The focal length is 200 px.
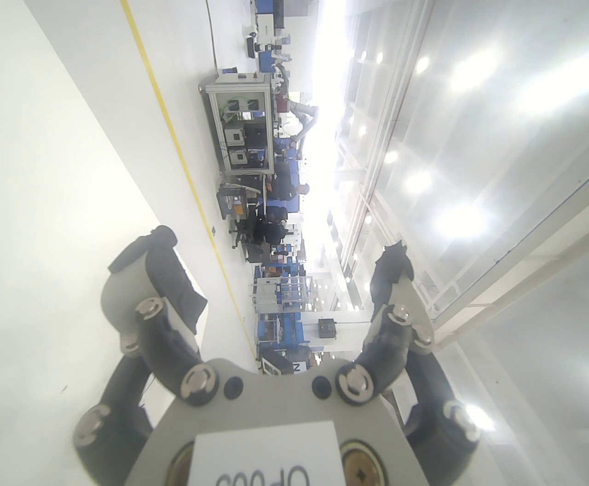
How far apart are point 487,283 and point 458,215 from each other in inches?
45.42

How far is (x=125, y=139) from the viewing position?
1282 mm

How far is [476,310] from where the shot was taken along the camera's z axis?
3095mm

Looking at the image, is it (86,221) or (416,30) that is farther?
(416,30)

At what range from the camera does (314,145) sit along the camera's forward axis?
6.441 metres

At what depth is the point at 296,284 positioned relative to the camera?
232.92 inches

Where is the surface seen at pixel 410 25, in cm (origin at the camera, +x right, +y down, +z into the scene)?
(245.6, -415.9, 395.5)

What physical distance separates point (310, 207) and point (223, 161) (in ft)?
13.237

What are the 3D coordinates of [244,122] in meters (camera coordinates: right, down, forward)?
(-0.527, -1.596, 2.759)

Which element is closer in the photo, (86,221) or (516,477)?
(86,221)

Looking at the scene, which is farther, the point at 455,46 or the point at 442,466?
the point at 455,46

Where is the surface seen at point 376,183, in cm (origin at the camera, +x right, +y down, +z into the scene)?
(259.7, -162.1, 573.3)

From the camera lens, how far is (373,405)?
2.61 inches

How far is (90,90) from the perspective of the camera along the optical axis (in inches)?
42.07

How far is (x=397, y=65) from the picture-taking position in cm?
442.0

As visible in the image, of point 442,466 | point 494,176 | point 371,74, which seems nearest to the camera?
point 442,466

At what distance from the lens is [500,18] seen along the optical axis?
2.516 metres

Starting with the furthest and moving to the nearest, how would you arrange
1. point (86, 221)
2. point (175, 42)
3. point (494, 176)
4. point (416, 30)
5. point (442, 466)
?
point (416, 30)
point (494, 176)
point (175, 42)
point (86, 221)
point (442, 466)

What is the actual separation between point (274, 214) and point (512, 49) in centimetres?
356.0

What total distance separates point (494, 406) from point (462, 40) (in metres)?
5.774

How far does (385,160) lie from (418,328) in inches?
245.15

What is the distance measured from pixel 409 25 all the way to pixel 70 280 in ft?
20.501

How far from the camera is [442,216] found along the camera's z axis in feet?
11.901
